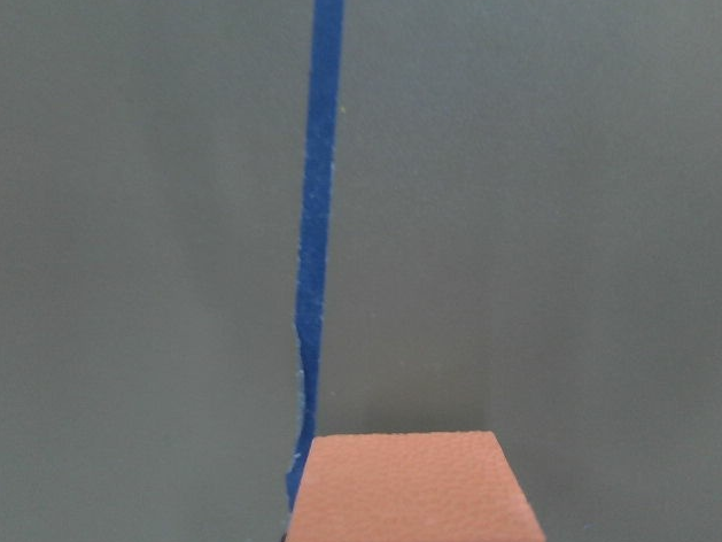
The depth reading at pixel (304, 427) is 20 cm.
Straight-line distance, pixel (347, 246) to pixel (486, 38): 8 cm.
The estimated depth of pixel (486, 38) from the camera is 17 cm.
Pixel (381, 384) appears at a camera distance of 19 cm.
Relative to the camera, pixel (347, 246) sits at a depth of 19 cm.
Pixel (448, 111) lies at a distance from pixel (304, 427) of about 12 cm.
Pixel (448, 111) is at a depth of 18 cm.
